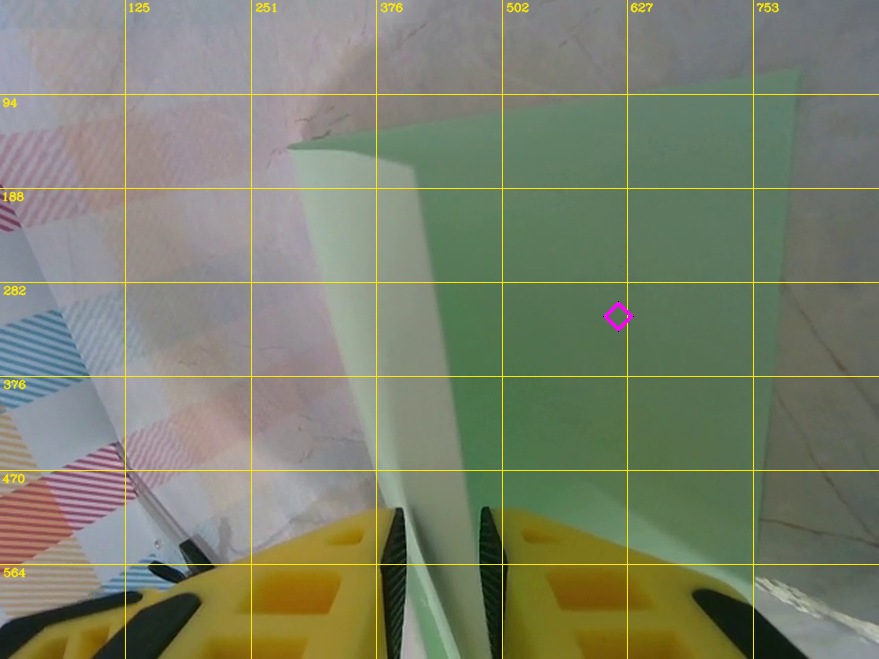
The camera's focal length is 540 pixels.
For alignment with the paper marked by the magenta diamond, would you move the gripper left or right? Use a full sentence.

Horizontally, the paper marked by the magenta diamond is offset from the gripper to the right.

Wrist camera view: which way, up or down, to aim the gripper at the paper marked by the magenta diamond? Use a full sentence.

In image space, the end effector points at the paper marked by the magenta diamond after moving up.

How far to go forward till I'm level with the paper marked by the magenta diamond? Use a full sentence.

In the gripper's forward direction, the gap from the tips to the paper marked by the magenta diamond measures 0.6 cm.

